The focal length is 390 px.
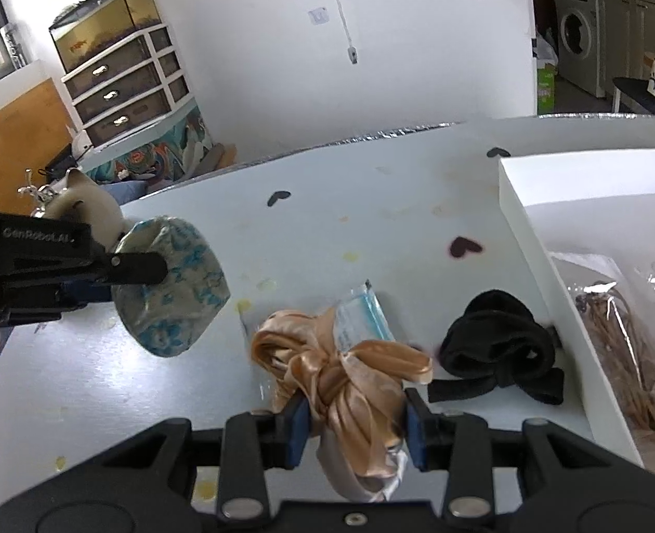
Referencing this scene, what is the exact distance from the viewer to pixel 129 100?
99.9cm

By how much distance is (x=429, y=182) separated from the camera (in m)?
0.39

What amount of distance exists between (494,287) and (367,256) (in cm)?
11.1

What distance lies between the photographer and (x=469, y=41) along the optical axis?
1050 millimetres

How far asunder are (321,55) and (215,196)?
0.88 metres

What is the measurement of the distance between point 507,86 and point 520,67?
0.282 ft

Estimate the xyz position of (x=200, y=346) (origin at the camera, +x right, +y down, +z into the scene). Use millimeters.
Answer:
(-106, 64, 303)

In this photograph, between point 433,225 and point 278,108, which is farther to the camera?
point 278,108

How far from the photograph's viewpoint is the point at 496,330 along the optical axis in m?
0.20

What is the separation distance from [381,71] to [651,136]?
94.3 cm

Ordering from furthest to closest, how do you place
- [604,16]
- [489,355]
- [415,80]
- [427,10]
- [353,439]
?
[604,16] > [415,80] > [427,10] > [489,355] > [353,439]

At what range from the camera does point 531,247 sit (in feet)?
0.83

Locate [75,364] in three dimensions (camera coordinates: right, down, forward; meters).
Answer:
(-0.267, 0.095, 0.334)

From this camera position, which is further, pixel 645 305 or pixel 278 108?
pixel 278 108

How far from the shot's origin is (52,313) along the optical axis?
0.681 ft

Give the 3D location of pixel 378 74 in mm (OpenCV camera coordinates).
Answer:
(157, -638, 1164)

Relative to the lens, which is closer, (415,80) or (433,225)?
(433,225)

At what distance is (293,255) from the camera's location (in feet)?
1.18

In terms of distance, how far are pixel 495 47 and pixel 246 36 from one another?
0.81 m

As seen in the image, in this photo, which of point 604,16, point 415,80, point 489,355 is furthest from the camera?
point 604,16

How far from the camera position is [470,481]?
0.193 ft

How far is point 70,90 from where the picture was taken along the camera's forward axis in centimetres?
95.9

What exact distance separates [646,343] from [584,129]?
0.35 meters
